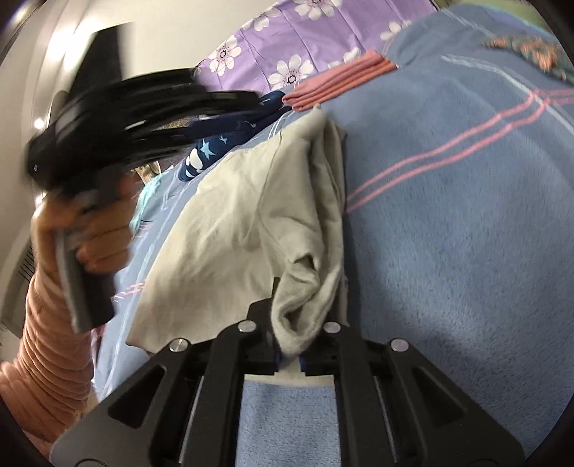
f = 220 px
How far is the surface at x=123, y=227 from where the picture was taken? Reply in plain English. 11.8 centimetres or so.
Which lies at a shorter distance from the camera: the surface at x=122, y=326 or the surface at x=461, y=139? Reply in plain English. The surface at x=461, y=139 is nearer the lens.
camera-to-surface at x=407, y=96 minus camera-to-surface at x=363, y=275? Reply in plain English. About 6.0 centimetres further away.
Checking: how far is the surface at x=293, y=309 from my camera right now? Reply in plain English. Close to 9.2 centimetres.
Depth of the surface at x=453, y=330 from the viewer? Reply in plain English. Somewhere near 7.0 centimetres.
